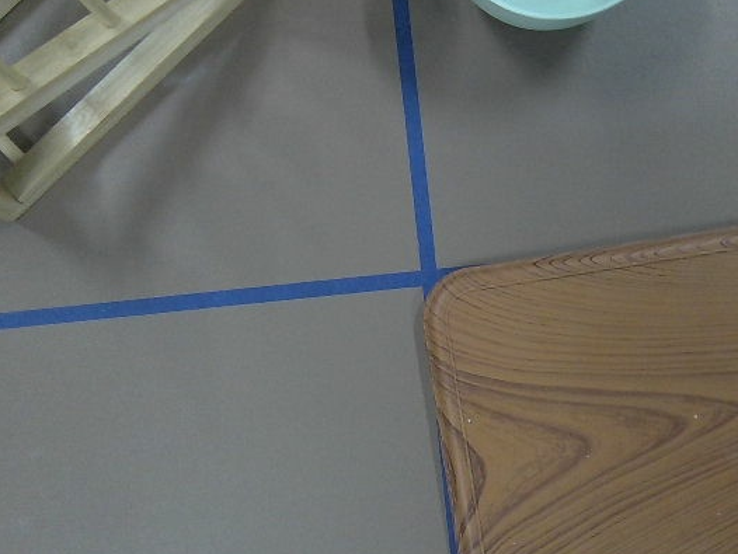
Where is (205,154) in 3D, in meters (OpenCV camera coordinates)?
(-0.103, -0.077, 0.421)

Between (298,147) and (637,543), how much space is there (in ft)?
1.04

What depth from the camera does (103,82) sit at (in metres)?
0.41

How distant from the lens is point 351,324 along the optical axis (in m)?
0.41

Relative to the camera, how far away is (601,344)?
38.8 cm

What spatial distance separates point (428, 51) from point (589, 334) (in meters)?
0.21

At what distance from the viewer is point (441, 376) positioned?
0.39 meters

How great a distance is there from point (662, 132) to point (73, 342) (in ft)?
1.29

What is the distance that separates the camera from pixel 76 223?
42.1 cm

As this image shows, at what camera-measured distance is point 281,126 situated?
0.42 metres

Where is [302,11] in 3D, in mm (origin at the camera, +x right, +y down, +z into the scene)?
(-43, -171, 425)

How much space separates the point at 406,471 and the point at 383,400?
46 mm

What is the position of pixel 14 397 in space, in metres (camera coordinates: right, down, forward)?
(-0.219, 0.075, 0.415)

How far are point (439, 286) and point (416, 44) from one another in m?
0.16

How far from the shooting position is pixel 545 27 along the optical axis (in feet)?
1.26

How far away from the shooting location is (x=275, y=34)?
1.394 feet

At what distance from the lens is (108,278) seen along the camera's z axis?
0.42m

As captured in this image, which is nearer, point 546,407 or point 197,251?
point 546,407

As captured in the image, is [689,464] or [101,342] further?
[101,342]

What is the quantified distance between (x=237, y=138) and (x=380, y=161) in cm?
9.2
